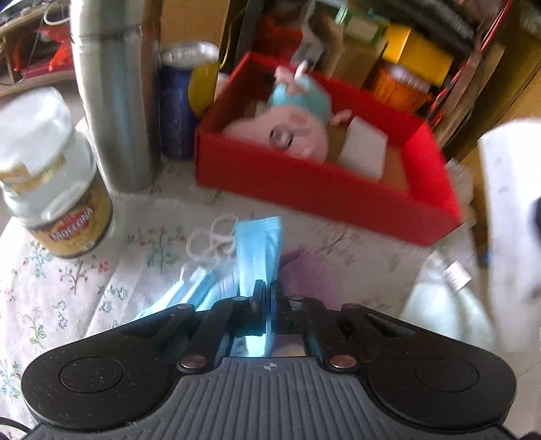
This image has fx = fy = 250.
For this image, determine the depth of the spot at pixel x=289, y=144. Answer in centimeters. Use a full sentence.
From the viewpoint of this photo, the spot at pixel x=289, y=144 is 20.9 centimeters away.

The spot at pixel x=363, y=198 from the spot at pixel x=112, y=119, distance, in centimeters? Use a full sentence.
A string stretched from the spot at pixel x=363, y=198 to the spot at pixel x=112, y=119 would measure 21.8 centimeters.

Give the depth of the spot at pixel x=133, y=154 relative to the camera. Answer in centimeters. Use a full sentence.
The spot at pixel x=133, y=154 has a depth from the camera of 18.4 centimeters.

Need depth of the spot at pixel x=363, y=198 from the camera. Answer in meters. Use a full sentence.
In camera coordinates, the spot at pixel x=363, y=198 has a depth of 0.217 meters.

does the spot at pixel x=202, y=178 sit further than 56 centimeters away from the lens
No.

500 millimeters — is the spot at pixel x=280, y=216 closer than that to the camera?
Yes.

